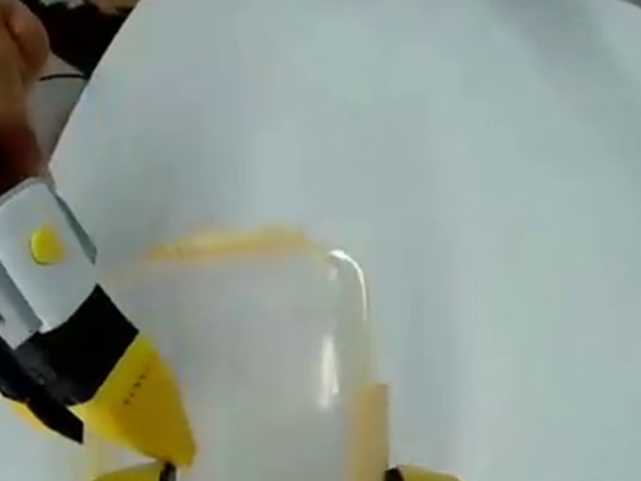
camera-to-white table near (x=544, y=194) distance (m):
0.23
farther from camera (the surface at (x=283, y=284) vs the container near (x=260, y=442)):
surface at (x=283, y=284)
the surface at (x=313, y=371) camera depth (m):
0.19
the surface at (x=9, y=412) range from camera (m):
0.19
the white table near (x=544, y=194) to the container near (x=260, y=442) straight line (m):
0.24
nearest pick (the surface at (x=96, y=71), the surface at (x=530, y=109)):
surface at (x=530, y=109)
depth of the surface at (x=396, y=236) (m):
0.22
